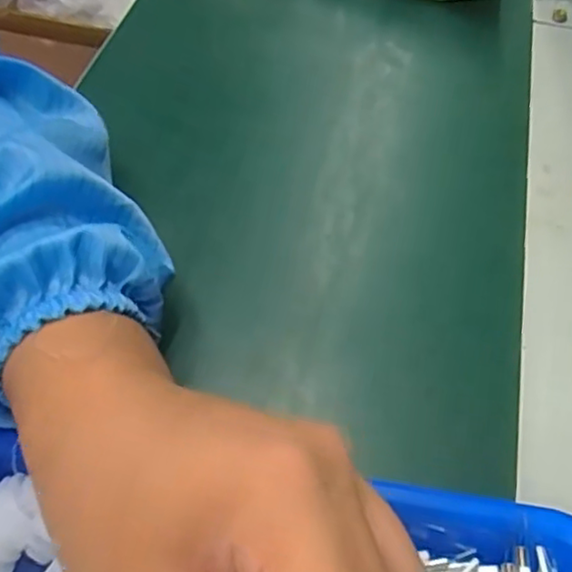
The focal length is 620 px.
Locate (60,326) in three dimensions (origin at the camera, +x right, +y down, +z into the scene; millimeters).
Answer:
(-78, 13, 230)

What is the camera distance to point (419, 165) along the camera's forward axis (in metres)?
0.371

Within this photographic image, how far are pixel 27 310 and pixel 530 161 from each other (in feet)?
0.951

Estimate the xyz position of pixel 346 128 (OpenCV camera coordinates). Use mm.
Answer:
(40, -103, 393)

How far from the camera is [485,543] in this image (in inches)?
10.16

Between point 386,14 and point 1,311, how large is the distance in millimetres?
359

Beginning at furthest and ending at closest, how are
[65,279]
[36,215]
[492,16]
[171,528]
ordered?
[492,16] > [36,215] > [65,279] > [171,528]

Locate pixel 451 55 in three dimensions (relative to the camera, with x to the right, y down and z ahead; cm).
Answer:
(11.9, -16.6, 42.3)

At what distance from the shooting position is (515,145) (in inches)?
14.61

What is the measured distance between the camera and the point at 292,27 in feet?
1.479

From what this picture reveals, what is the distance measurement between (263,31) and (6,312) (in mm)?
302

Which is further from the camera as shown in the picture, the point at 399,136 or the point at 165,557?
the point at 399,136

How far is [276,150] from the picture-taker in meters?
0.379

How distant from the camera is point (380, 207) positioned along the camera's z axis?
1.178ft

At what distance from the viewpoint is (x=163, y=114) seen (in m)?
0.386

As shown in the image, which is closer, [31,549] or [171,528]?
[171,528]

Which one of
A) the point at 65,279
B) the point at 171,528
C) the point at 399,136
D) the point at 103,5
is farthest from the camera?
the point at 103,5

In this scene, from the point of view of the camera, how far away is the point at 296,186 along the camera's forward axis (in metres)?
0.369

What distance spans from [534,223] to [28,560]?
296 mm

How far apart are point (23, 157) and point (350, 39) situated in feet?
0.889

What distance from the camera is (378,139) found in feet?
1.263

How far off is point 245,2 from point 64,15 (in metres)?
0.417

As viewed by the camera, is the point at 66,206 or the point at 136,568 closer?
the point at 136,568
